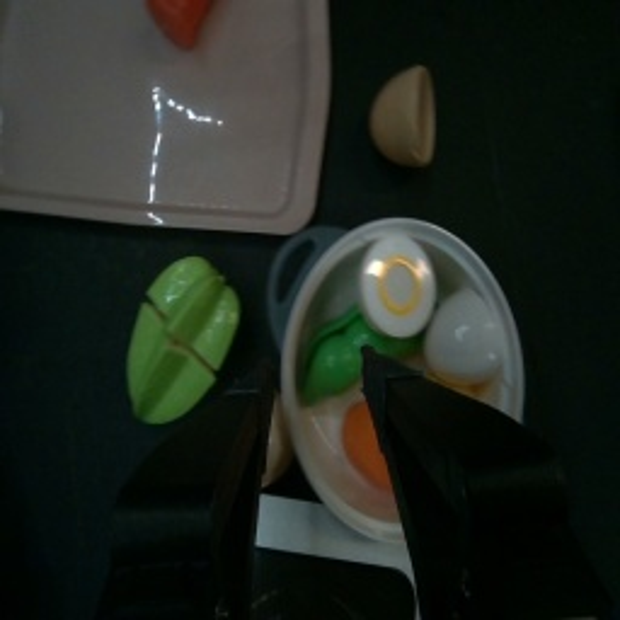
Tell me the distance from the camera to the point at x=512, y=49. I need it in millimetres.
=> ~241 mm
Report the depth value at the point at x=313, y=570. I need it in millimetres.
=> ~200 mm
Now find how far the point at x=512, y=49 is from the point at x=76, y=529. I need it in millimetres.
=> ~347 mm
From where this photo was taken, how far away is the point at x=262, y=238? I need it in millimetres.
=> ~229 mm
